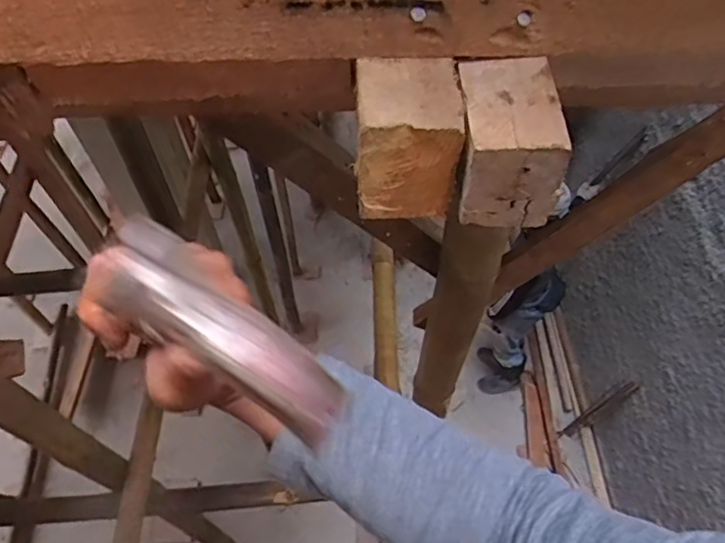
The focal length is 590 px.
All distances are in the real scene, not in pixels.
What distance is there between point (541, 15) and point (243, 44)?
14.3cm

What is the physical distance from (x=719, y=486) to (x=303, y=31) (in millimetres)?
2667

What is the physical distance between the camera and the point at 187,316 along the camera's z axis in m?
0.15

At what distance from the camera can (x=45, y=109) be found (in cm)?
36.6

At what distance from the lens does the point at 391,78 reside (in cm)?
28.1

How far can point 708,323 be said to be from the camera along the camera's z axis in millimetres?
2363

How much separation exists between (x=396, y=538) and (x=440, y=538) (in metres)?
0.03

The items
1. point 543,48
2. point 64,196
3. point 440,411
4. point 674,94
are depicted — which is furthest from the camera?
point 64,196

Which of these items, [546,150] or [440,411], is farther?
[440,411]

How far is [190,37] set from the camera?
27.5 cm

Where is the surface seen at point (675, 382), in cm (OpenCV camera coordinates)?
(140.3, 49.8, 258.5)

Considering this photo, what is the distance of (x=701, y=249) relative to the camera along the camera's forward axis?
8.013 feet

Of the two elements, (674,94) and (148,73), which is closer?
(148,73)

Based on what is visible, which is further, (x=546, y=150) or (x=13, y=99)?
(x=13, y=99)

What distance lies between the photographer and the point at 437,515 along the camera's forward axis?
34.2cm

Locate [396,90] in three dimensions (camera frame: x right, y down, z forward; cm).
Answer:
(1.6, -8.7, 27.7)

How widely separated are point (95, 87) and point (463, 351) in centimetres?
69.3

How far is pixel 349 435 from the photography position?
1.138 ft

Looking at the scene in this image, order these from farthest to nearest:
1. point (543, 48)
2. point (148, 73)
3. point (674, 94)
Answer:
point (674, 94), point (148, 73), point (543, 48)

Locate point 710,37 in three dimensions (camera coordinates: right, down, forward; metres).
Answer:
(0.210, -0.142, 0.342)

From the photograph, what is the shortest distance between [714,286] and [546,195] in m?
2.46

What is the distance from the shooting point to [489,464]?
0.35 m

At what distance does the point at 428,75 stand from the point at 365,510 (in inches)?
9.71
